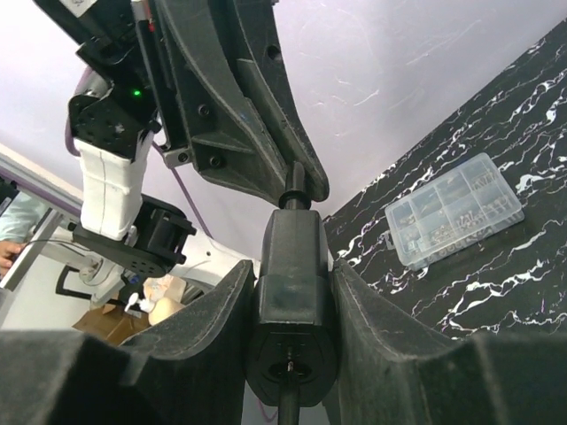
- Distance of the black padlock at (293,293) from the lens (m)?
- approx. 0.109 m
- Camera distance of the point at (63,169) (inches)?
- approx. 29.4 in
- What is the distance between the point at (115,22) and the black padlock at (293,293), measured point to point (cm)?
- approx. 23.6 cm
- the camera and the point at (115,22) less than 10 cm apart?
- no
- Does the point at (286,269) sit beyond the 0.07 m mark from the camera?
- yes
